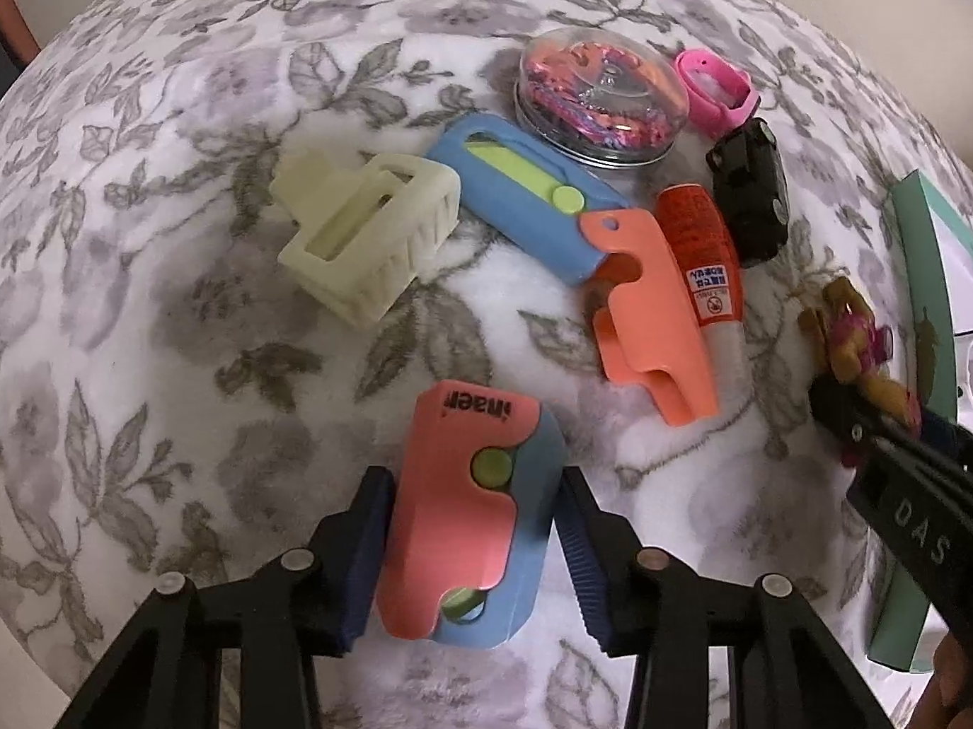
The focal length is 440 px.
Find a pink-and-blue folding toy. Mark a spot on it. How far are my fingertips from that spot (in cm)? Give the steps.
Where the fingertips would meet: pixel (468, 480), depth ≈ 13.1 cm
Pink-and-blue folding toy: pixel (463, 517), depth ≈ 10.3 cm
Forward = object depth - fingertip depth = 10.3 - 13.1 = -2.8 cm
Right of the fingertips ≈ -0.1 cm
Down from the fingertips ≈ 0.2 cm
Straight-line distance = sqrt(forward^2 + right^2 + down^2) = sqrt((-2.8)^2 + (-0.1)^2 + 0.2^2) = 2.8 cm
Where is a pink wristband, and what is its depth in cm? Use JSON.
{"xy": [716, 87], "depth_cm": 17.6}
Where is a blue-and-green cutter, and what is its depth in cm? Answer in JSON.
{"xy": [528, 199], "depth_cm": 13.1}
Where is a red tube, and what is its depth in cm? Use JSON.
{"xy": [700, 249], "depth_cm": 12.8}
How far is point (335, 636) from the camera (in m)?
0.064
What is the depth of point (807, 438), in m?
0.131
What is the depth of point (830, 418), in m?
0.124
